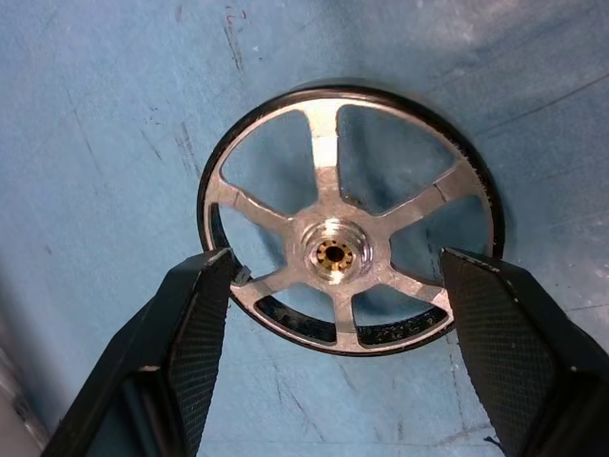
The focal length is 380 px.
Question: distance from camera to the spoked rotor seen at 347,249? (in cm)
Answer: 10.0cm.

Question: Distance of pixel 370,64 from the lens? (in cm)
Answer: 10.8cm.

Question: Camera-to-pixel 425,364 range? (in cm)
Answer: 13.2cm.

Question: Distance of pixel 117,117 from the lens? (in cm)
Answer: 17.0cm.

